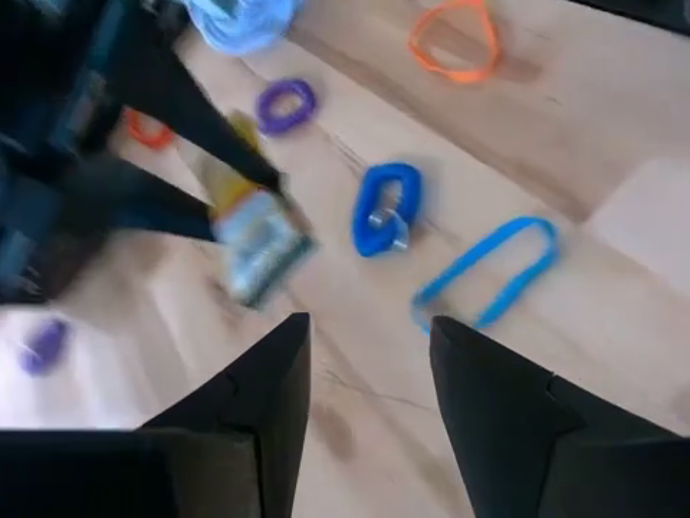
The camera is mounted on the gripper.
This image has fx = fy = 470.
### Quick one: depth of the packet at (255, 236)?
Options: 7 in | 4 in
7 in

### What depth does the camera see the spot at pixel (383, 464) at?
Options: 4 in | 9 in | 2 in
9 in

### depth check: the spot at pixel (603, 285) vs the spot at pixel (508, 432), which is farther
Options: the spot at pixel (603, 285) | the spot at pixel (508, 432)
the spot at pixel (603, 285)

